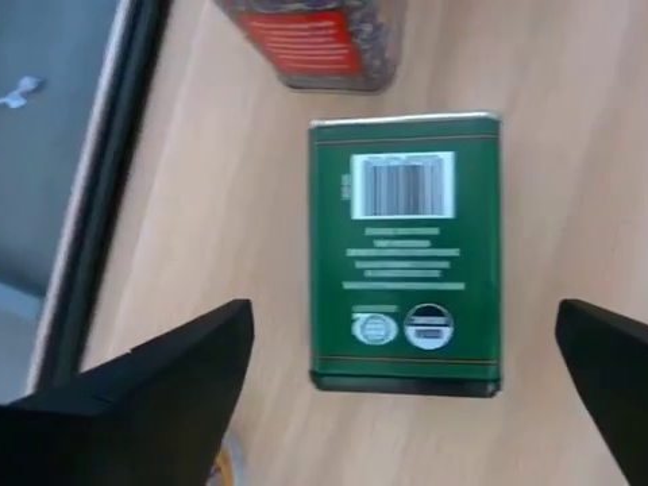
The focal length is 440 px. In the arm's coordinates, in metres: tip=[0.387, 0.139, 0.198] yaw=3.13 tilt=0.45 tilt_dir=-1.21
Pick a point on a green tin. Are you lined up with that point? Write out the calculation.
Green tin: at (407, 250)
Going straight down, the gripper lands at: (399, 318)
Offset right in the picture ≈ 0.003 m
Offset up in the picture ≈ 0.019 m
Picture right, in the arm's axes = (cos(yaw), sin(yaw)) = (cos(3.13), sin(3.13)) = (-1.000, 0.012)
Picture up, in the arm's axes = (-sin(yaw), cos(yaw)) = (-0.012, -1.000)
Move = offset right × picture right + offset up × picture up = 0.003 × (-1.000, 0.012) + 0.019 × (-0.012, -1.000) = (-0.003, -0.019) m
Target = tip + move = (0.387, 0.139) + (-0.003, -0.019) = (0.384, 0.120) m
Length of the move = √((-0.003)² + (-0.019)²) = 0.019 m
Lined up (within 0.02 m)? 0.019 < 0.02, so yes
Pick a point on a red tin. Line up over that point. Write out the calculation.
Red tin: at (317, 39)
Going straight down, the gripper lands at: (399, 318)
Offset right in the picture ≈ -0.020 m
Offset up in the picture ≈ 0.076 m
Picture right, in the arm's axes = (cos(yaw), sin(yaw)) = (cos(3.13), sin(3.13)) = (-1.000, 0.012)
Picture up, in the arm's axes = (-sin(yaw), cos(yaw)) = (-0.012, -1.000)
Move = offset right × picture right + offset up × picture up = -0.020 × (-1.000, 0.012) + 0.076 × (-0.012, -1.000) = (0.019, -0.076) m
Target = tip + move = (0.387, 0.139) + (0.019, -0.076) = (0.406, 0.063) m
Length of the move = √(0.019² + (-0.076)²) = 0.078 m
Already lined up (within 0.02 m)? 0.078 ≥ 0.02, so no
